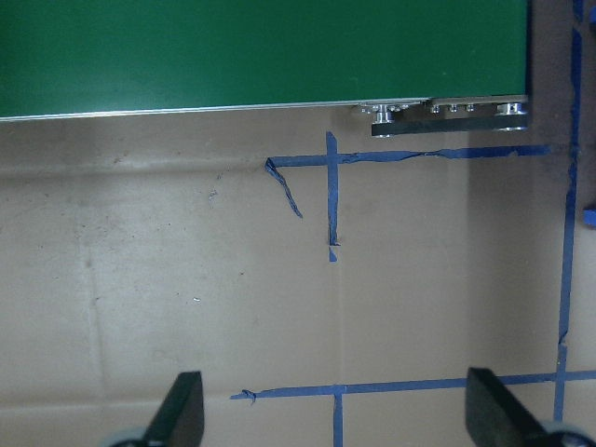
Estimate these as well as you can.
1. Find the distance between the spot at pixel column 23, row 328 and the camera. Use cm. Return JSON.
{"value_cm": 44.2}
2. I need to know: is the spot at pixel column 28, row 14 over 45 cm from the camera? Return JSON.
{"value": false}
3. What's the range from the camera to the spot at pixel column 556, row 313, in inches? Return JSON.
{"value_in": 17.9}
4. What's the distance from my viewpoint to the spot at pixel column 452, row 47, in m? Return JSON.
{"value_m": 0.344}
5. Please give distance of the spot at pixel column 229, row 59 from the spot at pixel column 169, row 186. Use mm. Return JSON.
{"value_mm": 145}
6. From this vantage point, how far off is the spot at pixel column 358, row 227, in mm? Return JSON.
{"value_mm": 435}
